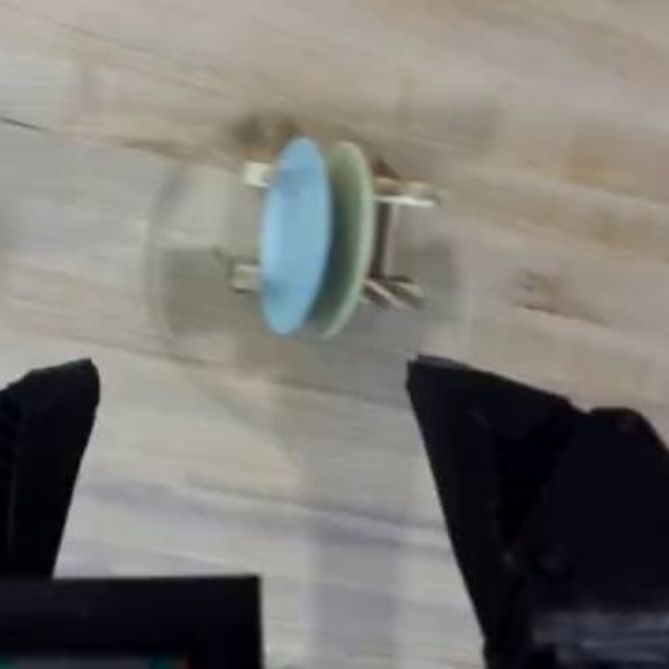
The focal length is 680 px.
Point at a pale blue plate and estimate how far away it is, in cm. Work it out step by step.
Location: (300, 222)
Endpoints: (296, 140), (296, 329)
Size in pixels = 329 − 140 = 189 px
Real size ≈ 11.1 cm
Depth = focal length × real size / size in pixels = 680 × 11.1 / 189 = 39.9 cm
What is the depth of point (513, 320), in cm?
48.6
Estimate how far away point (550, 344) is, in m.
0.492
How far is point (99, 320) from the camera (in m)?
0.469
